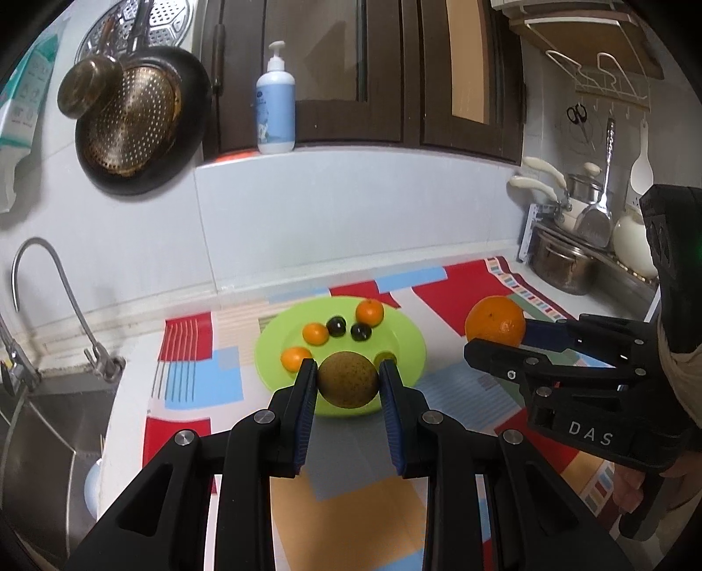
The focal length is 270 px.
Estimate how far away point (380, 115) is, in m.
0.414
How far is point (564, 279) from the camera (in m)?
0.484
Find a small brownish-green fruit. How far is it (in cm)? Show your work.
Pixel: (347, 381)
Endpoints: (348, 351), (348, 408)
Size in pixels = 408 − 351 = 57 px
Actual size ≈ 2.5 cm
Distance = focal length × actual size / size in pixels = 270 × 2.5 / 57 = 11.8 cm
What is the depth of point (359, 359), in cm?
11.4
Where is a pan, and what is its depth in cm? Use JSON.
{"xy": [159, 124], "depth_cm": 22.0}
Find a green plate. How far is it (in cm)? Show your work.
Pixel: (398, 336)
Endpoints: (255, 345), (423, 339)
Size in pixels = √((423 − 255)² + (345 − 339)²) = 168 px
Actual size ≈ 22.2 cm
Distance = focal length × actual size / size in pixels = 270 × 22.2 / 168 = 35.7 cm
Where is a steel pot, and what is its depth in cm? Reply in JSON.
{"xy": [561, 264], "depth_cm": 47.6}
